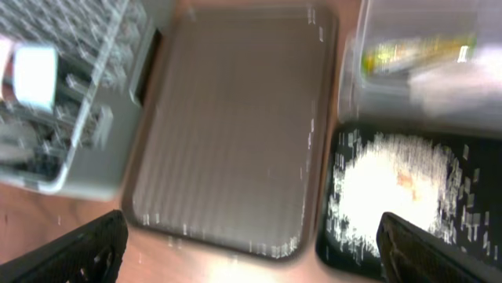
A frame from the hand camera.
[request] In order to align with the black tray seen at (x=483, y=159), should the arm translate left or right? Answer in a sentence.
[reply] To grasp the black tray seen at (x=483, y=159), the jaws have to slide right.
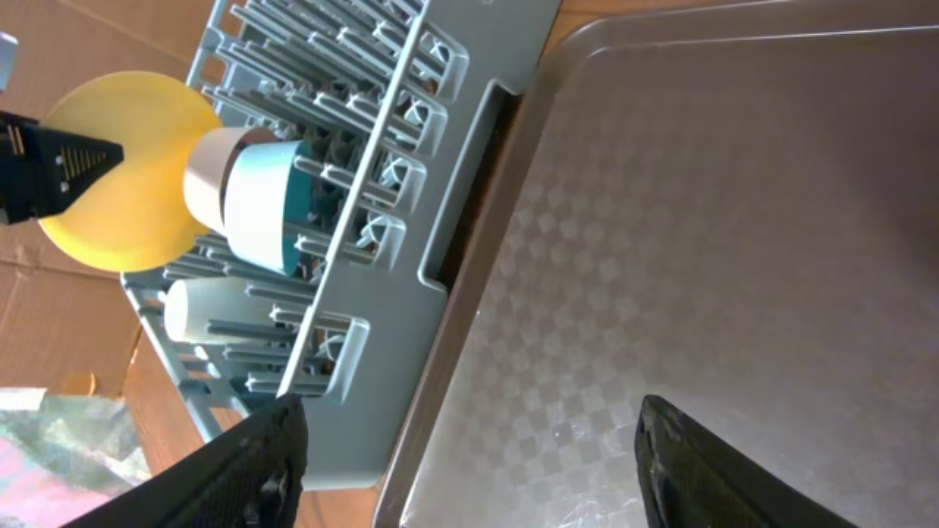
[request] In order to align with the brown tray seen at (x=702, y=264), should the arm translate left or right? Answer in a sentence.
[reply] To grasp the brown tray seen at (x=702, y=264), the jaws have to slide right.
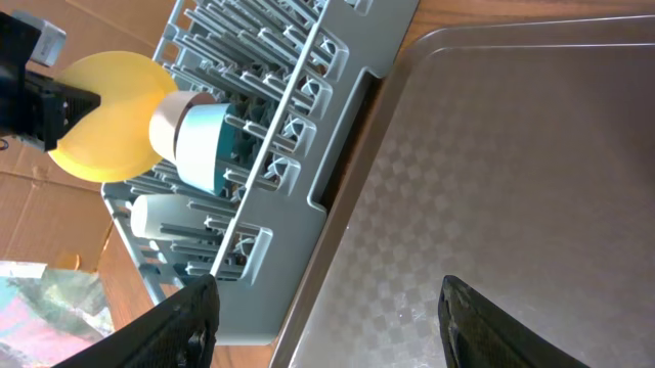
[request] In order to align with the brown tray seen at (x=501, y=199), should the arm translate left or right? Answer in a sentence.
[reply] To grasp the brown tray seen at (x=501, y=199), the jaws have to slide right.
